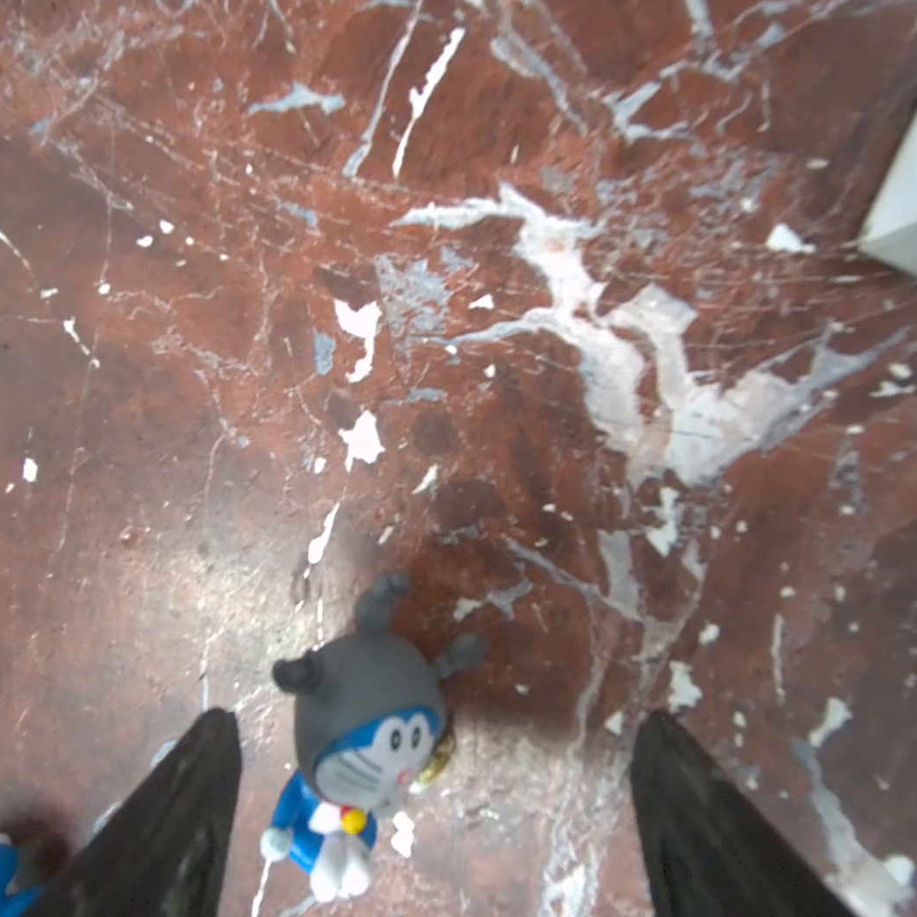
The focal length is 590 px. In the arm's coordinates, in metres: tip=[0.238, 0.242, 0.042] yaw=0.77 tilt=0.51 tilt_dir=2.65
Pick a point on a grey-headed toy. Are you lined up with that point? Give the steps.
Grey-headed toy: pixel (365, 725)
Spot straight below the gripper: (429, 712)
Gap right in the image ≈ -0.010 m
Gap up in the image ≈ 0.000 m
Image right, in the arm's axes = (cos(yaw), sin(yaw)) = (cos(0.77), sin(0.77)) = (0.718, 0.696)
Image up, in the arm's axes = (-sin(yaw), cos(yaw)) = (-0.696, 0.718)
Move = gap right × image right + gap up × image up = -0.010 × (0.718, 0.696) + 0.000 × (-0.696, 0.718) = (-0.007, -0.007) m
New position = tip + move = (0.238, 0.242) + (-0.007, -0.007) = (0.231, 0.235) m
Length of the move = √((-0.007)² + (-0.007)²) = 0.010 m
Lined up (within 0.02 m)? 0.010 < 0.02, so yes
